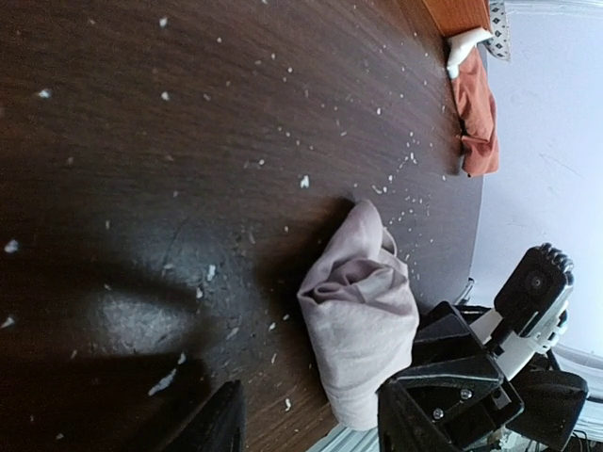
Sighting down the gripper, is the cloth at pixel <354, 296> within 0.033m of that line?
Yes.
